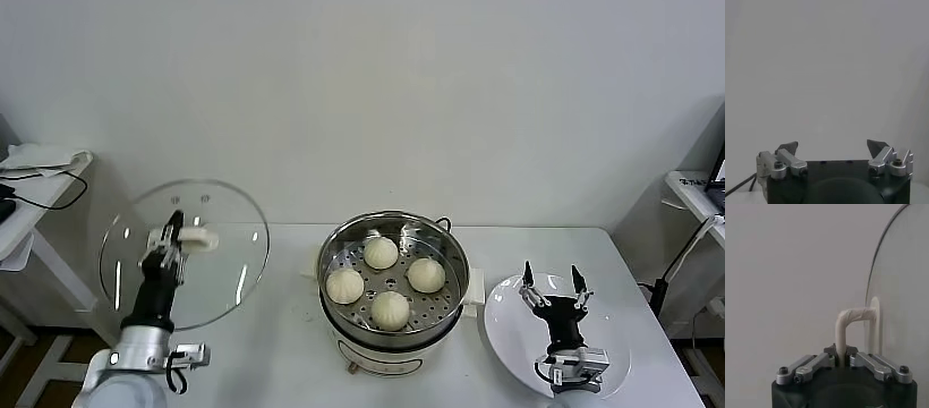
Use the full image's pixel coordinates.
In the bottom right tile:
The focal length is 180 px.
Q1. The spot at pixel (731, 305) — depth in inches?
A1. 24.8 in

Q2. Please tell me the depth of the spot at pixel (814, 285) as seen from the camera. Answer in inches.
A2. 22.0 in

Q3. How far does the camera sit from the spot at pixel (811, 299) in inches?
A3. 22.4 in

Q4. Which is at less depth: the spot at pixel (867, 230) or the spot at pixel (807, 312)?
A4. the spot at pixel (867, 230)

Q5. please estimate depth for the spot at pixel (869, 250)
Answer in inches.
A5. 20.0 in

